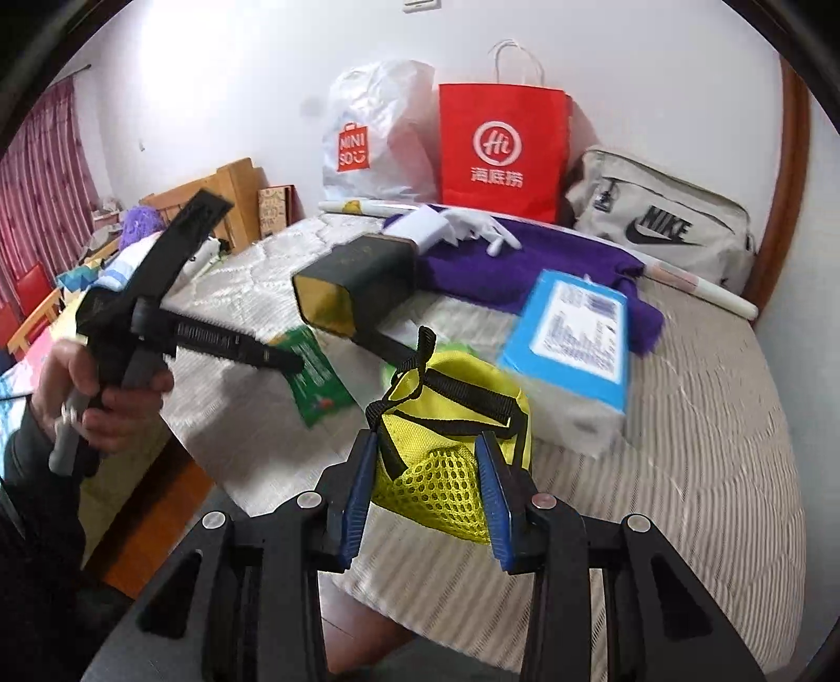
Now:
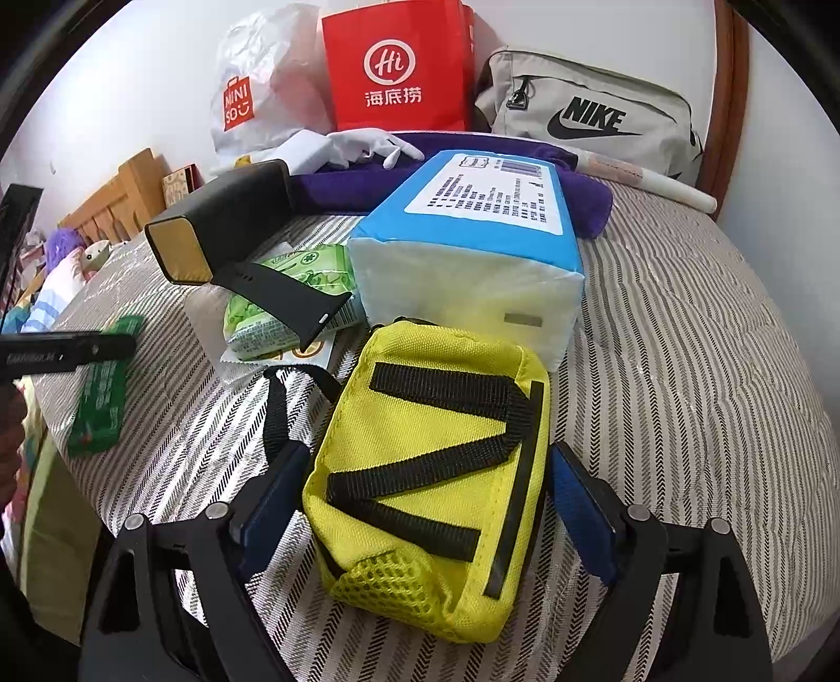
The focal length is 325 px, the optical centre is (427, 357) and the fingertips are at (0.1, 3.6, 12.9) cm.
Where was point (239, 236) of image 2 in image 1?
[380, 307]
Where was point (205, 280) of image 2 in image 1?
[344, 334]
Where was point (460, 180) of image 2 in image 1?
[561, 319]
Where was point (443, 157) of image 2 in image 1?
[548, 283]
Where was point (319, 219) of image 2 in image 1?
[438, 298]
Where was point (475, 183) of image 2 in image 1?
[571, 324]
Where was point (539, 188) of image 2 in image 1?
[613, 334]
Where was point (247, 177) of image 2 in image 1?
[387, 254]
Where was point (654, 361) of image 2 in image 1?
[662, 458]
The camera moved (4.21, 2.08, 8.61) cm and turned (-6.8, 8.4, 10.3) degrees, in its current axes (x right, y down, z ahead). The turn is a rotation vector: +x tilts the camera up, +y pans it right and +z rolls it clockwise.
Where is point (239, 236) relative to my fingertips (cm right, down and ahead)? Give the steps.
Same point in image 1: (380, 307)
Lens distortion: too large to triangulate
Depth by eye ≈ 20.9 cm
Right of the camera ≈ -14.7 cm
Down from the camera ≈ -9.4 cm
From the fingertips = (right, down, depth) − fingertips = (-14.7, -9.4, 20.9) − (0.1, 3.6, 12.9) = (-14.8, -13.0, 8.0) cm
Between the fingers? no
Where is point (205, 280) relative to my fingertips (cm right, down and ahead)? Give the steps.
Same point in image 1: (344, 334)
Lens distortion: too large to triangulate
Depth by eye ≈ 20.3 cm
Right of the camera ≈ -17.2 cm
Down from the camera ≈ -6.0 cm
From the fingertips = (right, down, depth) − fingertips = (-17.2, -6.0, 20.3) − (0.1, 3.6, 12.9) = (-17.3, -9.6, 7.4) cm
Between the fingers? no
